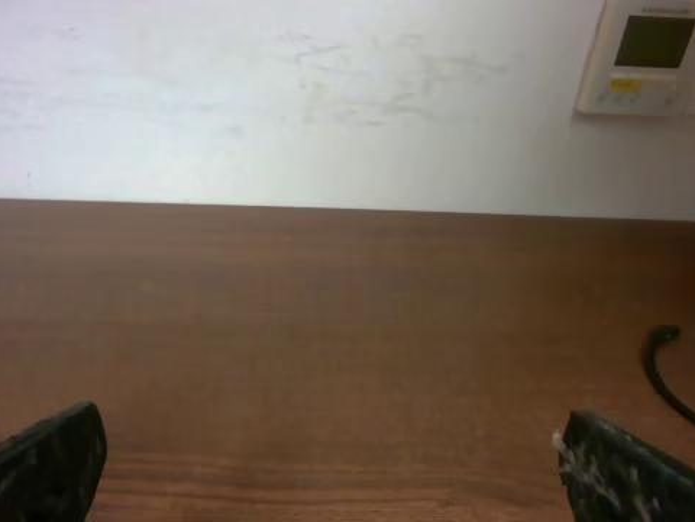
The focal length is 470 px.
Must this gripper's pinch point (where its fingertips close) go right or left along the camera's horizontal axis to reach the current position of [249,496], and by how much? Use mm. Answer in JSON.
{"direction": "left", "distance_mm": 53}

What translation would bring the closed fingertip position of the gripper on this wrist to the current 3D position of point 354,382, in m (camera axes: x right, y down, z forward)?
(0.007, 0.055, 0.253)

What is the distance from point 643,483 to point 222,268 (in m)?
0.44

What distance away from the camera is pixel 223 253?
50.5cm

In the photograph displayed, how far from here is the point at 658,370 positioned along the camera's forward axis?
0.38 m

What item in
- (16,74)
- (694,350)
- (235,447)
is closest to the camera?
(235,447)

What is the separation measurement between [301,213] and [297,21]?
224 millimetres

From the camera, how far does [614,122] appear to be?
23.48 inches

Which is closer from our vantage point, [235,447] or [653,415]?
[235,447]

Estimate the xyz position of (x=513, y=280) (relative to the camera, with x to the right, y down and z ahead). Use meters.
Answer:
(0.172, 0.020, 0.491)

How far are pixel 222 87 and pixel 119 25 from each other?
4.90 inches

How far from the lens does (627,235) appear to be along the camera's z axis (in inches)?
24.00

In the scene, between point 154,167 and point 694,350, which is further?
point 154,167

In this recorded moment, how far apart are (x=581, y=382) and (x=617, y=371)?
1.49 inches

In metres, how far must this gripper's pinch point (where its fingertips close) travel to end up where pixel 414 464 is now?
0.22

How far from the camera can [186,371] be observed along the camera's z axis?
0.34 meters

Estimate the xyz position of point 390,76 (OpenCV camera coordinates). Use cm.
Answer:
(5.0, -21.7, 55.3)

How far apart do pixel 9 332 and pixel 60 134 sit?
29.4cm

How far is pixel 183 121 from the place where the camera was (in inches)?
22.12

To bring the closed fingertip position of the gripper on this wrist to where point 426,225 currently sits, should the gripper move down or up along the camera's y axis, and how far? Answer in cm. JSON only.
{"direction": "up", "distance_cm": 7.9}

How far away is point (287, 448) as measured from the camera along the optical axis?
29.3 cm

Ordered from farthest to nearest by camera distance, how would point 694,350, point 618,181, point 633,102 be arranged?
point 618,181, point 633,102, point 694,350

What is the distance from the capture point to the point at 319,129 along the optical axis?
578 millimetres

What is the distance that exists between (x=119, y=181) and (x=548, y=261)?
1.744ft

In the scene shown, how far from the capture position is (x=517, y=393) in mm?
349

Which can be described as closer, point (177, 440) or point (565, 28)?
point (177, 440)

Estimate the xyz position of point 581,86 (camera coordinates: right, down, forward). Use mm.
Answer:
(283, -211, 571)
